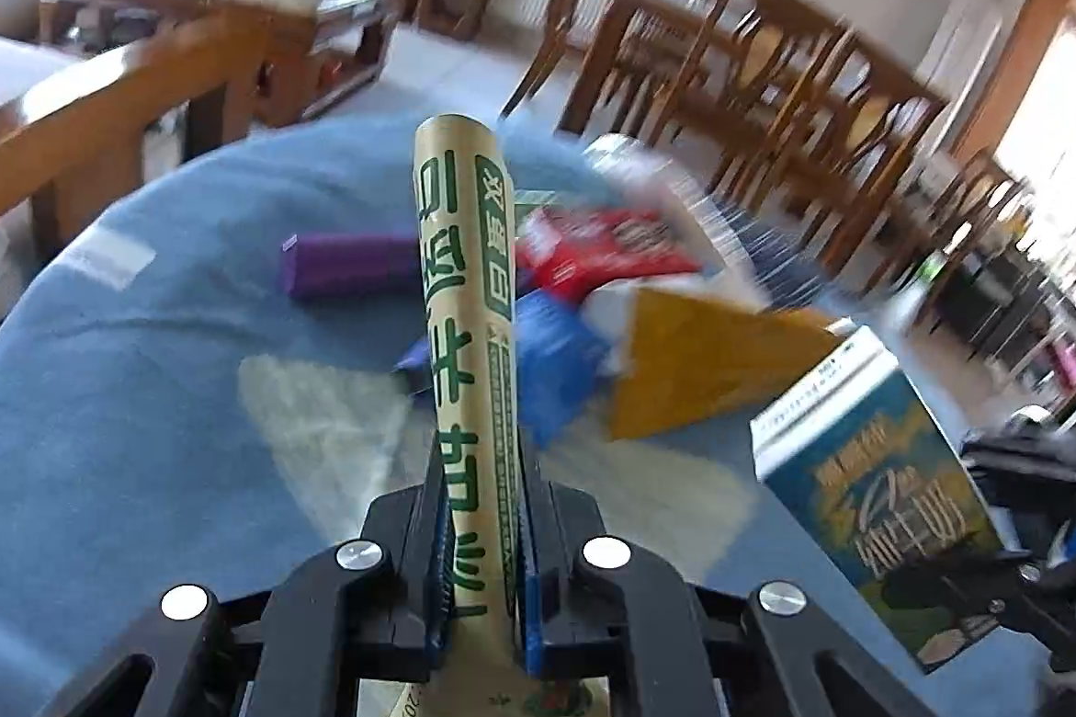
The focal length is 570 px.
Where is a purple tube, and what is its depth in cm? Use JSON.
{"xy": [320, 264], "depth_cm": 23.2}
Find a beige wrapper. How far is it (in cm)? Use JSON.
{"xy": [478, 704], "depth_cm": 7.6}
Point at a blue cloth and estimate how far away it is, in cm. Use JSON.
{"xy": [100, 463], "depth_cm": 15.1}
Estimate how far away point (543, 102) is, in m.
2.747
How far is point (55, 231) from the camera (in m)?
0.698
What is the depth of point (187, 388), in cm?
18.5
